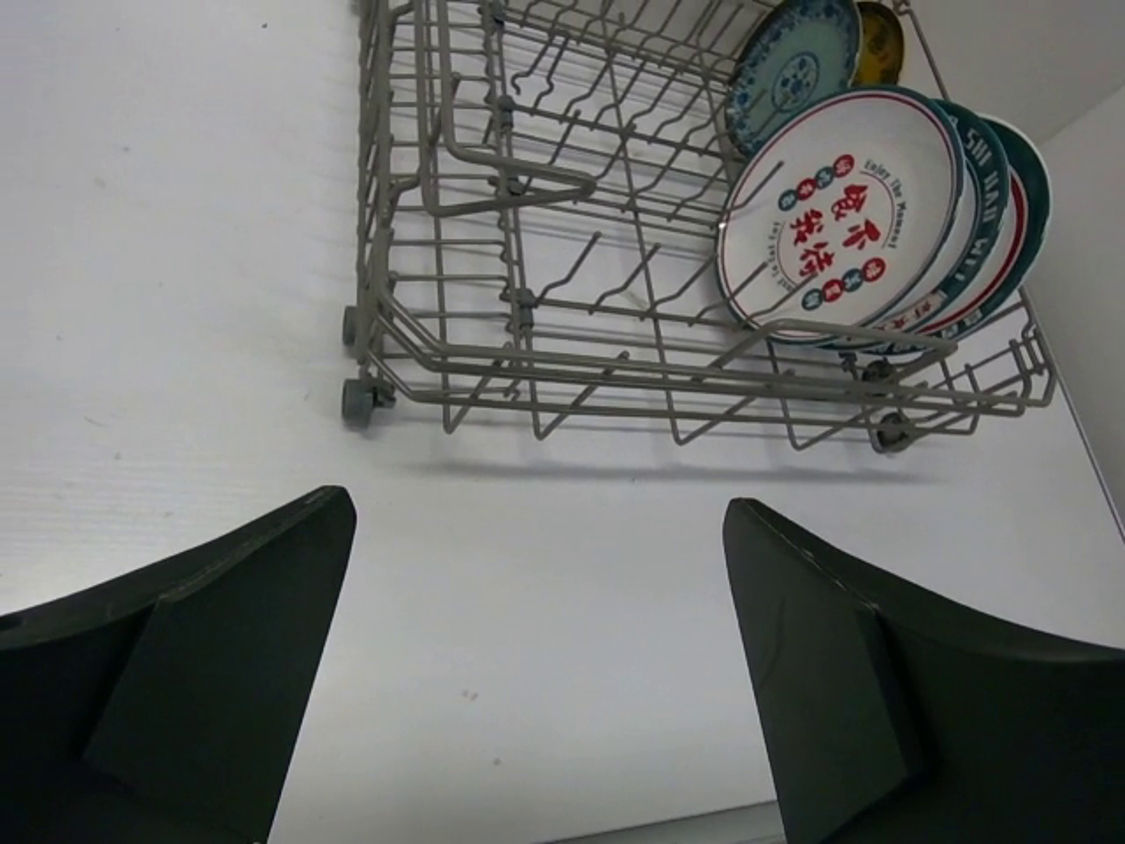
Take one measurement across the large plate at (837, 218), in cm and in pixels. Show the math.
Actual size ~ 17.6 cm
Edge pixels: (728, 205), (957, 205)
Apparent size = 957 - 728 = 229 px
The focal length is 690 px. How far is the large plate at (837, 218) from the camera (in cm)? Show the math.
Depth = focal length * actual size / apparent size = 690 * 17.6 / 229 = 53.0 cm
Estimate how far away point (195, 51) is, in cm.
50.2
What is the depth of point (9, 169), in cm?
41.9
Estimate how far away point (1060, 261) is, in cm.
86.3
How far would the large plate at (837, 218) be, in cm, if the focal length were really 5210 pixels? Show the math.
Depth = focal length * actual size / apparent size = 5210 * 17.6 / 229 = 400.4 cm
